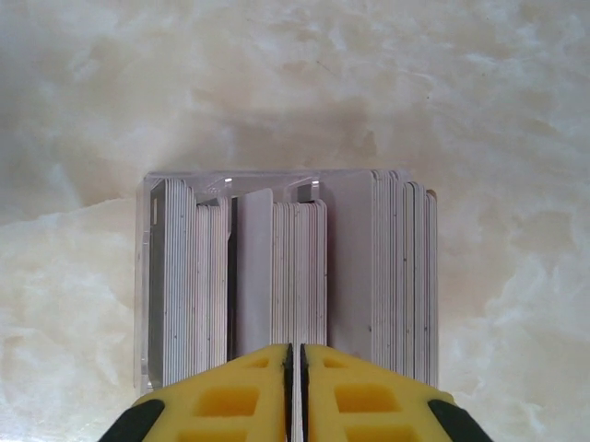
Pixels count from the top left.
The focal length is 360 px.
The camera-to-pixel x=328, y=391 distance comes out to 0.067 m.
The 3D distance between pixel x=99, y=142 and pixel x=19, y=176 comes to 0.042 m.
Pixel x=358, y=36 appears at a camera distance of 0.198 m.
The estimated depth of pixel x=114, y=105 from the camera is 0.186 m.
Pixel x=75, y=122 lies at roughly 0.184 m from the camera.
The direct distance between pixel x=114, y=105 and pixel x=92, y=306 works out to 0.103 m.
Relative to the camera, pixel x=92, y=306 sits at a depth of 0.182 m.
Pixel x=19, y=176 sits 0.181 m from the camera.
